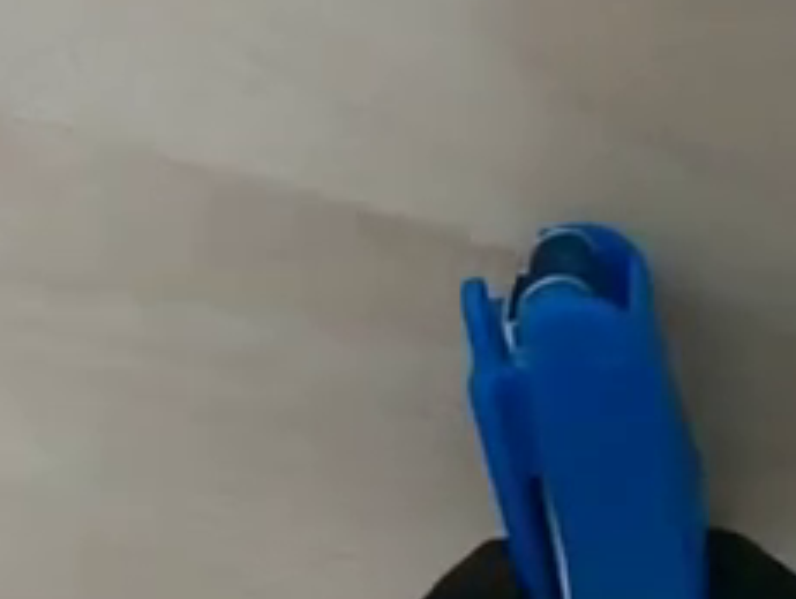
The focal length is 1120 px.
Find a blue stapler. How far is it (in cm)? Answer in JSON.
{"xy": [586, 472], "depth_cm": 8.8}
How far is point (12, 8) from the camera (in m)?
0.100
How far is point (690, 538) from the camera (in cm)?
9.1
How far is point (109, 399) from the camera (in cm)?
11.9
